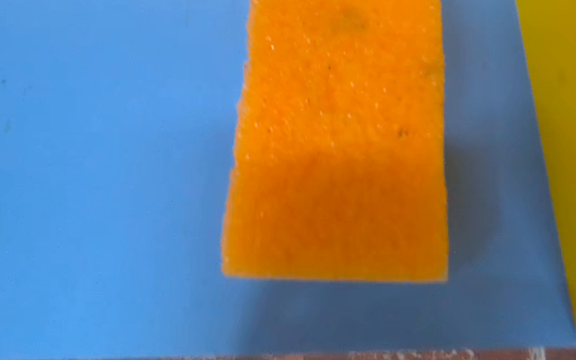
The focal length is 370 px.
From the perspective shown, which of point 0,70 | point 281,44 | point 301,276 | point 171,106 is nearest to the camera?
point 301,276

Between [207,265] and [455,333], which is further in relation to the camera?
[207,265]

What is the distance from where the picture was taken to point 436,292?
0.114 meters

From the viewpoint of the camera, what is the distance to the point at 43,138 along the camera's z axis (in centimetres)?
16.7

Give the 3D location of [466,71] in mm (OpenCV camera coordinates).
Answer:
(70, -40, 137)

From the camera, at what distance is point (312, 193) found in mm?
112

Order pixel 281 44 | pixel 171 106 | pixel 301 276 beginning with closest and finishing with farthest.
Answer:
pixel 301 276 < pixel 281 44 < pixel 171 106

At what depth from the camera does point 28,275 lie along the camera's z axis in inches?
5.86

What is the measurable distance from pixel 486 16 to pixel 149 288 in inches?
6.36

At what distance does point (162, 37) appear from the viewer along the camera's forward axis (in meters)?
0.171

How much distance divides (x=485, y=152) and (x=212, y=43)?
11.8 centimetres

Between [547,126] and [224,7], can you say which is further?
[224,7]

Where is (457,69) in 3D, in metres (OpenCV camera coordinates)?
(0.067, -0.041, 0.138)

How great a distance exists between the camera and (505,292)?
0.358ft

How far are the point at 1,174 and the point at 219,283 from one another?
0.099m

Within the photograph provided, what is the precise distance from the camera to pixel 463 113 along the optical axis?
0.432 feet

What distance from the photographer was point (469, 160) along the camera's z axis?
125mm

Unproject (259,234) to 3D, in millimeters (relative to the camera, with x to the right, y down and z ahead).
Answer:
(-8, 15, 112)

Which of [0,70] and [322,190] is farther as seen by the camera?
[0,70]

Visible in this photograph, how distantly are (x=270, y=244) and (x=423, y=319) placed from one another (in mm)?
55

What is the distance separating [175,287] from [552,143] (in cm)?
13.8

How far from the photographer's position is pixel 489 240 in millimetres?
115

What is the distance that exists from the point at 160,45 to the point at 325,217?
108 millimetres
